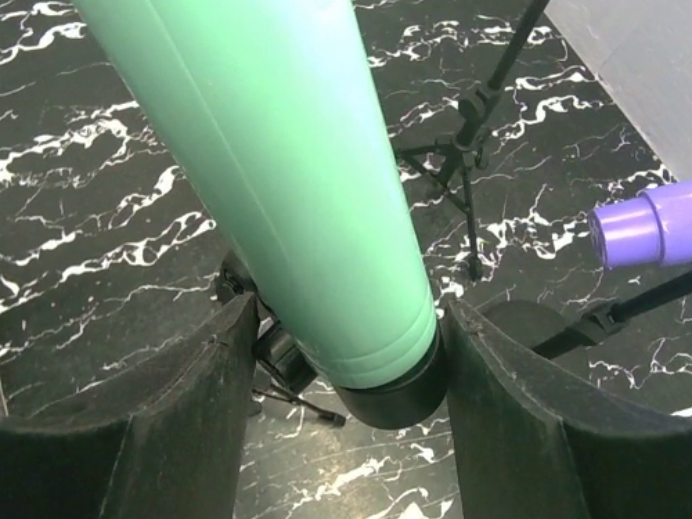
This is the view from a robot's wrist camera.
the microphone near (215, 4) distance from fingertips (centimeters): 9
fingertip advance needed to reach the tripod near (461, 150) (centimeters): 29
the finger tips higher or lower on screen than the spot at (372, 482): higher
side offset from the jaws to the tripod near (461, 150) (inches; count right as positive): 4
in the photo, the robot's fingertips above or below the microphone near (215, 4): below
